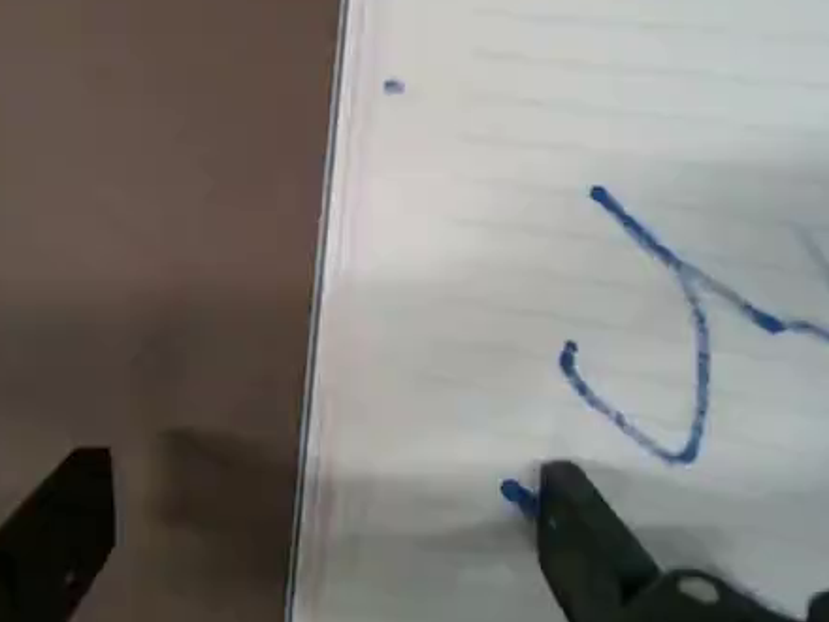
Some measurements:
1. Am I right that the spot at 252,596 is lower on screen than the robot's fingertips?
yes
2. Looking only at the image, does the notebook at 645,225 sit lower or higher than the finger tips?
higher
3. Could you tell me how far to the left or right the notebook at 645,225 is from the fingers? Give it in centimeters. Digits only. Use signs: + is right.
6.0
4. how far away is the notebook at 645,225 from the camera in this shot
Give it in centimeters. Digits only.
13.7
